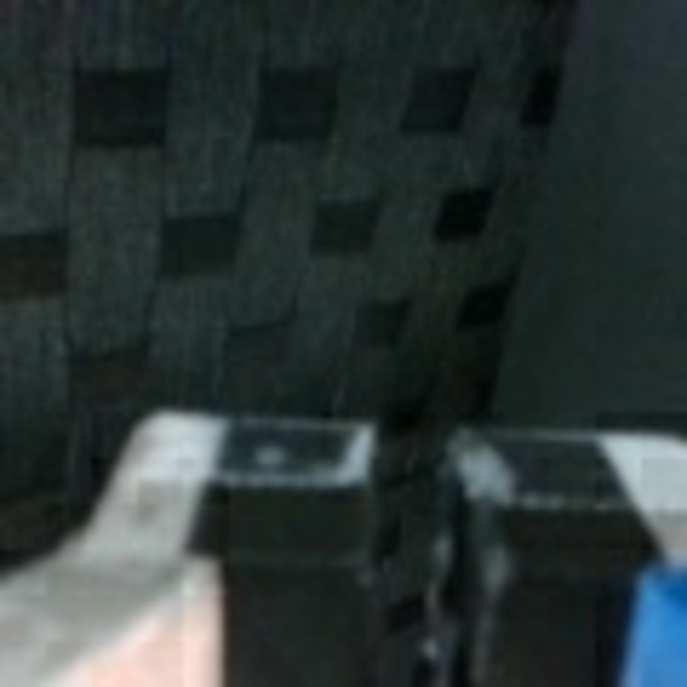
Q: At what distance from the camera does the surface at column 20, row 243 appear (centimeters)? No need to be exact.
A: about 33 cm
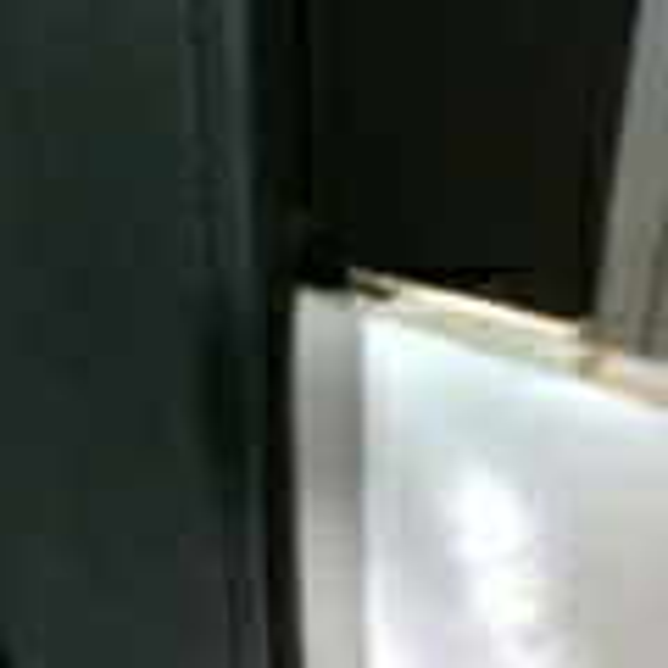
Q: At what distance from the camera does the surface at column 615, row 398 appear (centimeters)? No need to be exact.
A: about 5 cm
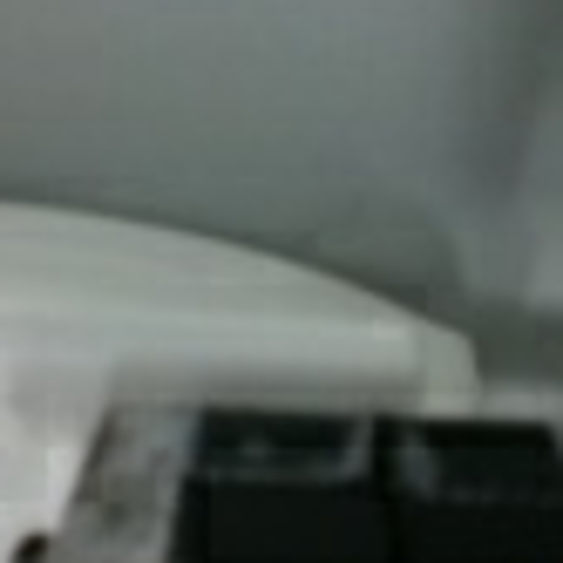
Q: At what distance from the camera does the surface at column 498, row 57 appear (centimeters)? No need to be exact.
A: about 7 cm
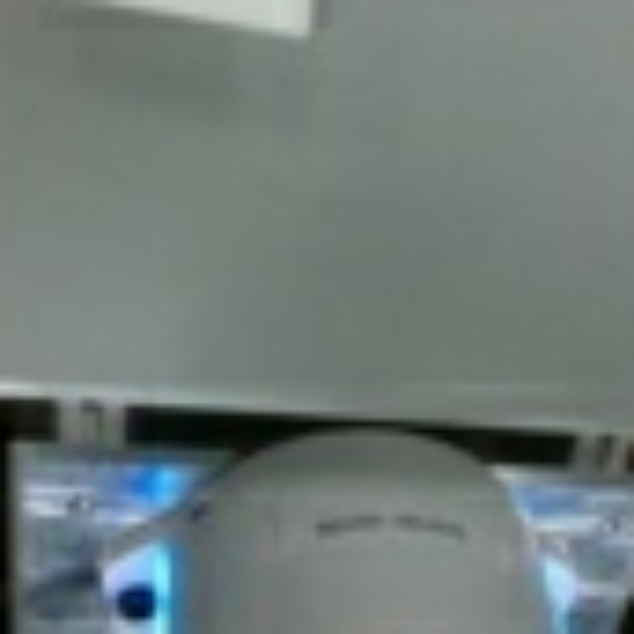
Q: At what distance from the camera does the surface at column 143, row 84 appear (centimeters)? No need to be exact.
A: about 22 cm
